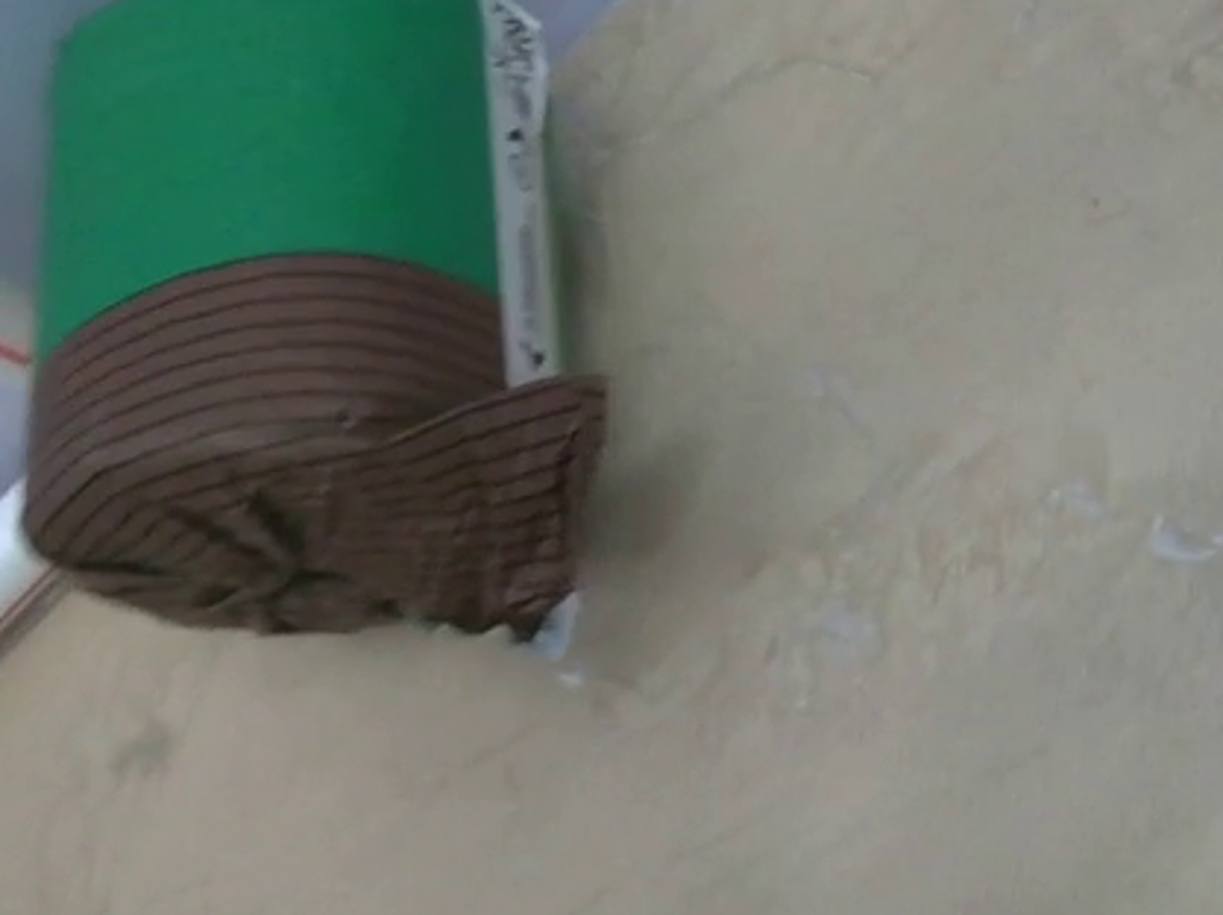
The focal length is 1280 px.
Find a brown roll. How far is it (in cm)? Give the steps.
Position in the image: (300, 479)
Opposite edges: (30, 424), (595, 462)
Span in pixels = sqrt((595 - 30)^2 + (462 - 424)^2) = 566 px
Real span ≈ 11.1 cm
Depth = focal length * real span / span in pixels = 1280 * 11.1 / 566 = 25.1 cm
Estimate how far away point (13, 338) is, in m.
0.305
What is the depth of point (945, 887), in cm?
25.7
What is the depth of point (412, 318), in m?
0.237
